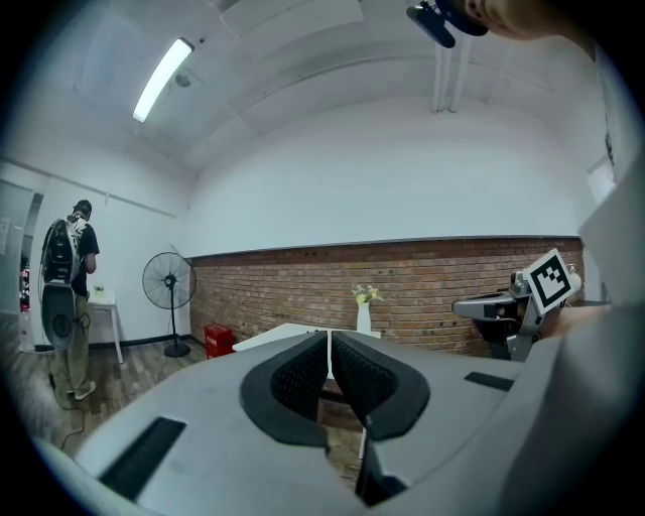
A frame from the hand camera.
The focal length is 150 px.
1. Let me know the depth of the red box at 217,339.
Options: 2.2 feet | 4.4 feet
4.4 feet
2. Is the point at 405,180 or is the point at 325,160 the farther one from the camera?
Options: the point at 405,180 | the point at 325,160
the point at 325,160
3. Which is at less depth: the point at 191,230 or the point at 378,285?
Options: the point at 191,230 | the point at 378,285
the point at 378,285
